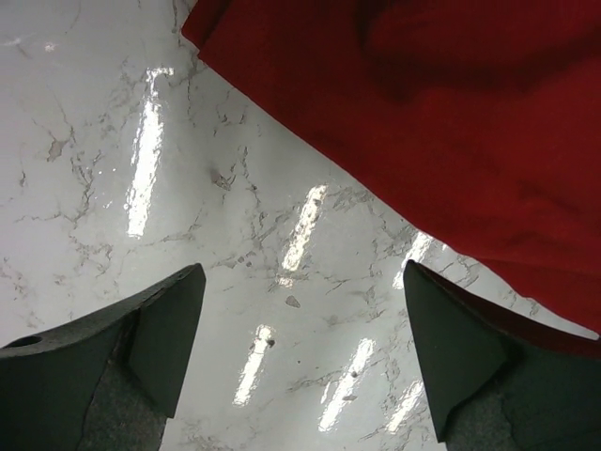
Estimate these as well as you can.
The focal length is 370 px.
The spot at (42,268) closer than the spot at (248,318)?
yes
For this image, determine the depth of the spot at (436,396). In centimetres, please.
11.3 cm
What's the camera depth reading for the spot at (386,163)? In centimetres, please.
18.4 cm
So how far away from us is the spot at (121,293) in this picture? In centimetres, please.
19.9 cm
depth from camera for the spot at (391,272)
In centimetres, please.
22.5 cm
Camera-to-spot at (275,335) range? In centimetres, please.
23.2 cm
